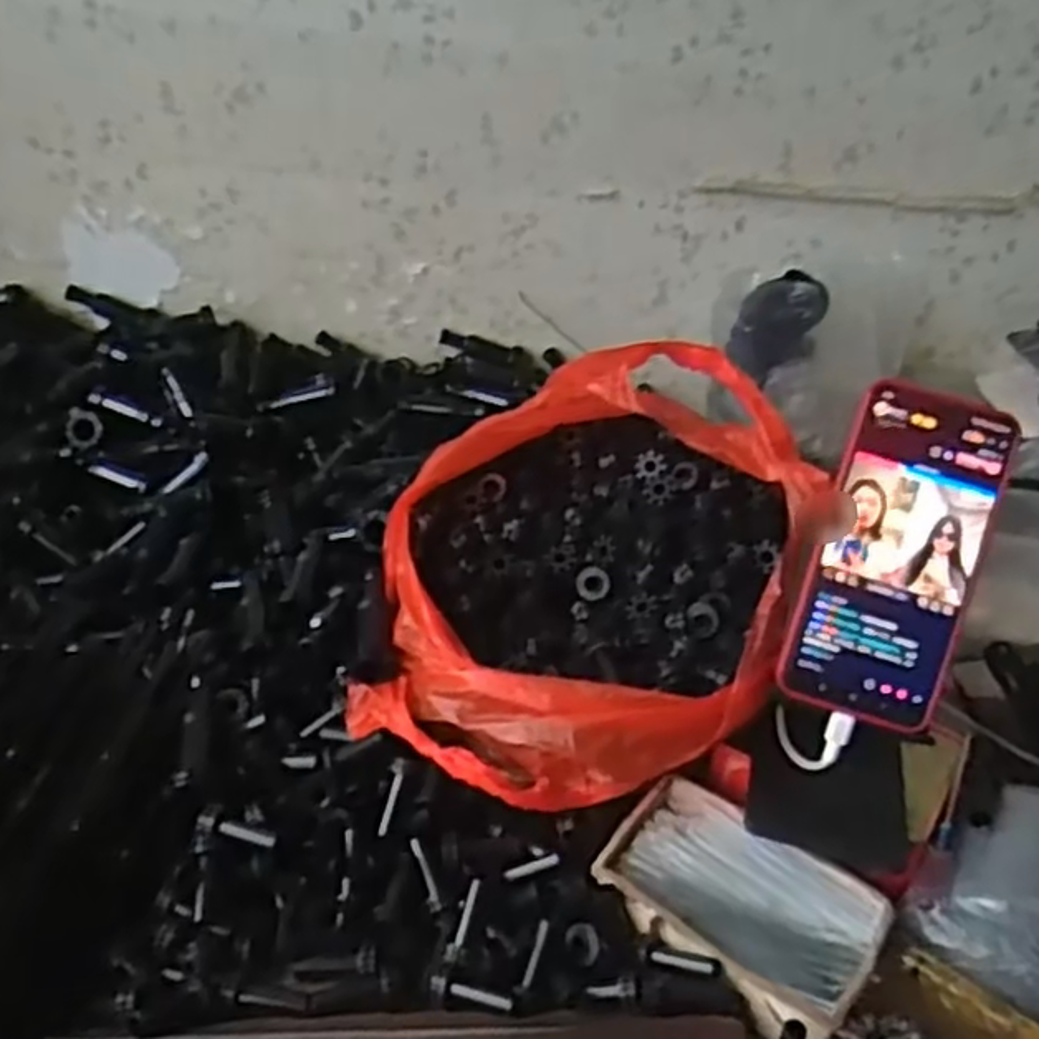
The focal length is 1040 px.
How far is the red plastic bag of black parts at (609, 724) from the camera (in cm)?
55.6
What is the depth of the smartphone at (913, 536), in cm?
51.1
